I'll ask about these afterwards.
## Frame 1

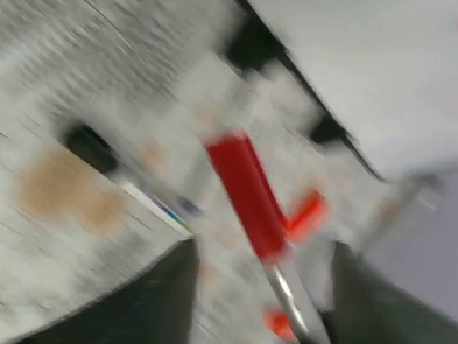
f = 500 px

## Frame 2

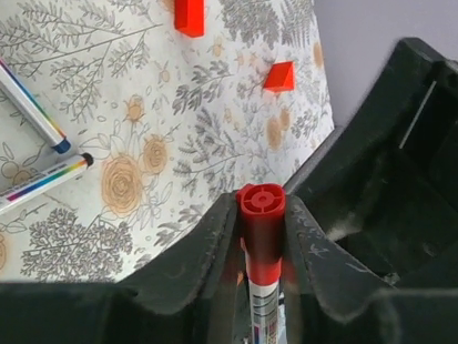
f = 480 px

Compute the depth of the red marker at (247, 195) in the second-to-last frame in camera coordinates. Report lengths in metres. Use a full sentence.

Seen from the camera, the red marker at (247, 195) in the second-to-last frame lies at a depth of 0.15m.

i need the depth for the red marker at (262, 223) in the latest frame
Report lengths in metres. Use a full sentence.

The depth of the red marker at (262, 223) in the latest frame is 0.13m.

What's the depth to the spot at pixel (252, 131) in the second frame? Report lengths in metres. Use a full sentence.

Along the camera's viewing axis, the spot at pixel (252, 131) in the second frame is 0.50m out.

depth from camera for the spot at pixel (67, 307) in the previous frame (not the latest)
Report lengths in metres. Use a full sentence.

In camera coordinates, the spot at pixel (67, 307) in the previous frame (not the latest) has a depth of 0.30m.

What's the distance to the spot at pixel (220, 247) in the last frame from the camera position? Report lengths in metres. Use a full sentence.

Judging by eye, the spot at pixel (220, 247) in the last frame is 0.10m from the camera.

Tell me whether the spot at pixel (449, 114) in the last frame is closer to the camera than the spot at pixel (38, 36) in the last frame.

yes

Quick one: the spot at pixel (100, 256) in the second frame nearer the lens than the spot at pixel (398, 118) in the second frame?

no

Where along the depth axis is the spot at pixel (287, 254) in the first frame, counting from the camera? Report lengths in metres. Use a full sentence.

The depth of the spot at pixel (287, 254) in the first frame is 0.15m.

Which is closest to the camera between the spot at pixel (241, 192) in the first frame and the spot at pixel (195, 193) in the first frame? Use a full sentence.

In the depth comparison of the spot at pixel (241, 192) in the first frame and the spot at pixel (195, 193) in the first frame, the closer one is the spot at pixel (241, 192) in the first frame.

